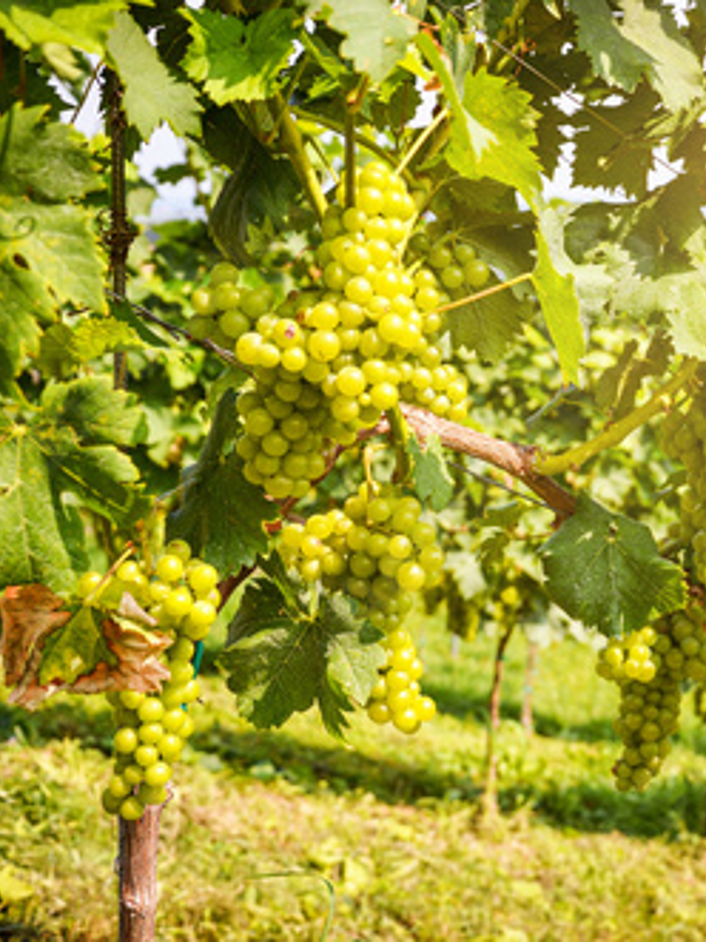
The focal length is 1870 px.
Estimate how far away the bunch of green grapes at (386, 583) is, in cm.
105.6
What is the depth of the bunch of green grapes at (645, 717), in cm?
127.4
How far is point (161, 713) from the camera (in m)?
1.02
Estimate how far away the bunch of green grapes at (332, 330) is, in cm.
98.9
